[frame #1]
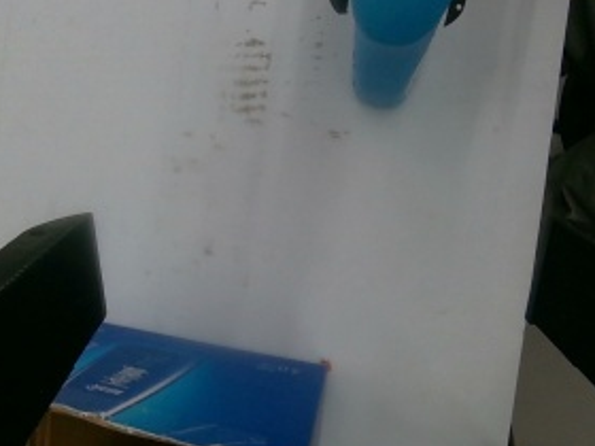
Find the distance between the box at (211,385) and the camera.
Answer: 30 cm
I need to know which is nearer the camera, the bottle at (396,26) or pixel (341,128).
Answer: the bottle at (396,26)
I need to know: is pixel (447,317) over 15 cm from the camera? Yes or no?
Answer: yes
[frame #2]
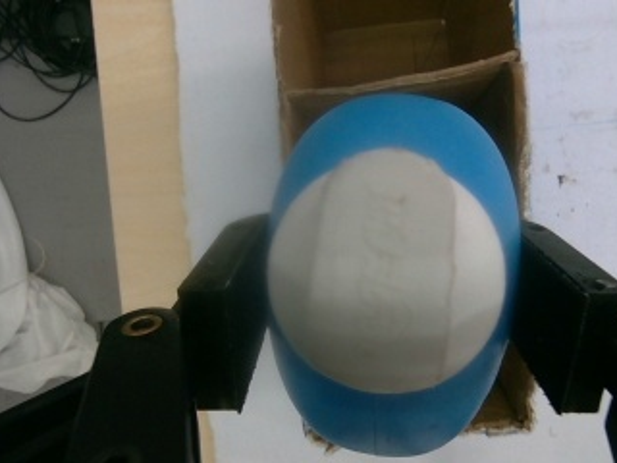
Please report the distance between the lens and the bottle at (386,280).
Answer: 7 cm
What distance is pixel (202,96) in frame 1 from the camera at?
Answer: 39 cm
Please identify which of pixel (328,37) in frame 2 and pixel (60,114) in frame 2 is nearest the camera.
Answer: pixel (328,37) in frame 2
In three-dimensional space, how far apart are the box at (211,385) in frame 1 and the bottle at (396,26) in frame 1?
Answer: 24 cm
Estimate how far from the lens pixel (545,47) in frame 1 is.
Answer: 36 cm
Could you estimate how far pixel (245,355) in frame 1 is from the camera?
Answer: 38 cm
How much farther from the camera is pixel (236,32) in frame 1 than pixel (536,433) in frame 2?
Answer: 7 cm
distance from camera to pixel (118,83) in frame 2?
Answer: 39 cm
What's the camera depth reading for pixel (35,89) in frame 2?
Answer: 116 cm
